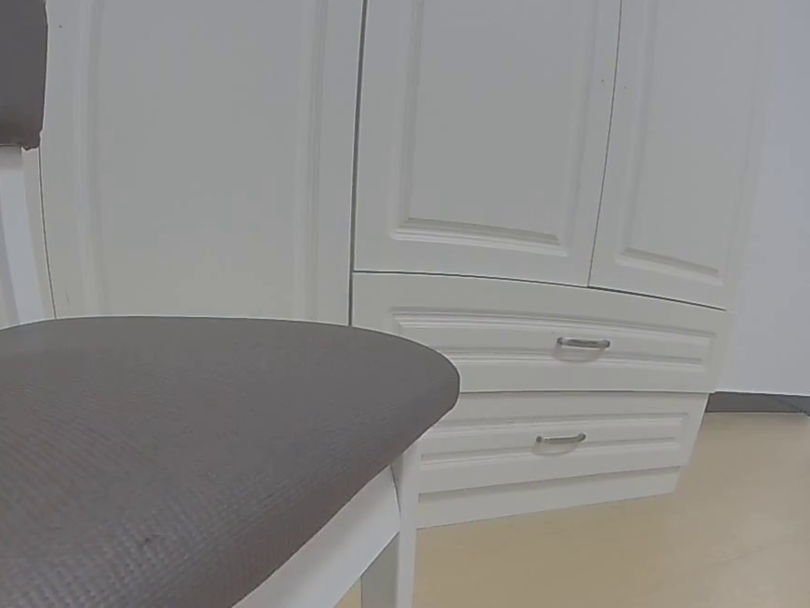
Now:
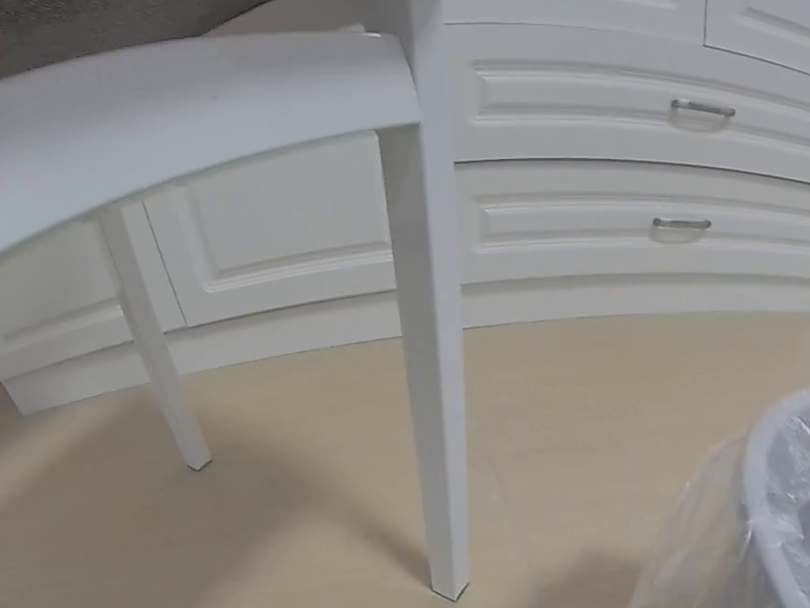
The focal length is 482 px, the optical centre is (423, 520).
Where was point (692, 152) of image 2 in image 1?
[573, 379]
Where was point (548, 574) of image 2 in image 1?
out of view
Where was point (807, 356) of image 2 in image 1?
[671, 541]
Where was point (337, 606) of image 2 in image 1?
out of view
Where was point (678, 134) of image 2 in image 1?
[562, 365]
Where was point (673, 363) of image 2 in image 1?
[556, 566]
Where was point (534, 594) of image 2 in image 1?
out of view
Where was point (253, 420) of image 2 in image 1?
out of view
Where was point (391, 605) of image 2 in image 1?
out of view
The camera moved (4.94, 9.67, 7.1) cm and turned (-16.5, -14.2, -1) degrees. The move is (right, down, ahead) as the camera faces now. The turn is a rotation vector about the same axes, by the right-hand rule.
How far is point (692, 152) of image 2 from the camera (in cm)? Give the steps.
Match in image 1: (573, 379)
Lens distortion: too large to triangulate
Depth: about 54.7 cm
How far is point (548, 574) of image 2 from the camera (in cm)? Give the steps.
Match in image 1: out of view, so can't triangulate
Depth: about 42.8 cm
